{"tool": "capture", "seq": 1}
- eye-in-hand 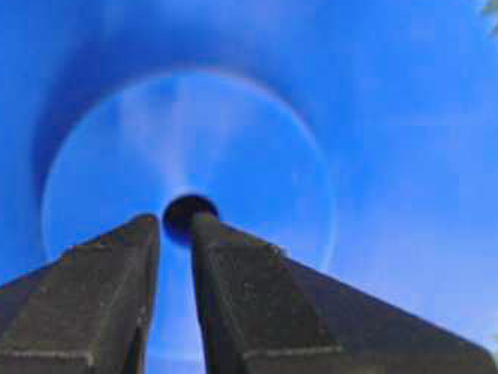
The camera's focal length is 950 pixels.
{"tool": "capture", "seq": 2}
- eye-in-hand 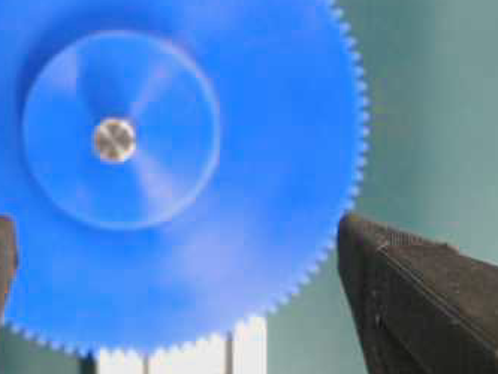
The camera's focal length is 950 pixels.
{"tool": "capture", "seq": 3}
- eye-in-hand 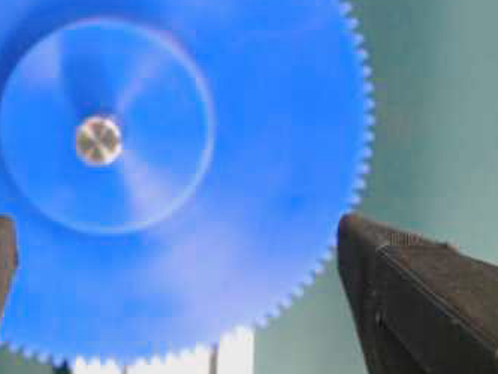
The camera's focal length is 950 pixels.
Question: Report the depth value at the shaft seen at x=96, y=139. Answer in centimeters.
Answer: Around 25.4 centimetres.

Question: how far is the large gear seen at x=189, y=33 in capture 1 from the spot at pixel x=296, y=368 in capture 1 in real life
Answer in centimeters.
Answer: Around 12.0 centimetres.

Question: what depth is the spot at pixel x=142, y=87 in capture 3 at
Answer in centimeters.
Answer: Around 27.0 centimetres.

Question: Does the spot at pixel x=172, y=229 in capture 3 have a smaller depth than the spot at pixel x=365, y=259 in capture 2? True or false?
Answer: False.

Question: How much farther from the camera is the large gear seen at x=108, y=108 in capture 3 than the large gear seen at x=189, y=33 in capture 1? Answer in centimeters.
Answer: 6.6 centimetres.

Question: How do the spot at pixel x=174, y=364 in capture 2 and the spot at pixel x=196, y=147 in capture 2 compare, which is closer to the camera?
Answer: The spot at pixel x=196, y=147 in capture 2.

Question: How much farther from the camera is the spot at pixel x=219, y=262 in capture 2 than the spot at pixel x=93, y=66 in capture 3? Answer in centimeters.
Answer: 4.3 centimetres.

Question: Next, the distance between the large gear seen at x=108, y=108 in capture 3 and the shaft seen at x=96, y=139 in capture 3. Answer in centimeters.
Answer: Around 1.7 centimetres.

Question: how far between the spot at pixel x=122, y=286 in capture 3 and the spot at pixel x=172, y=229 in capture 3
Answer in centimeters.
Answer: Around 2.4 centimetres.

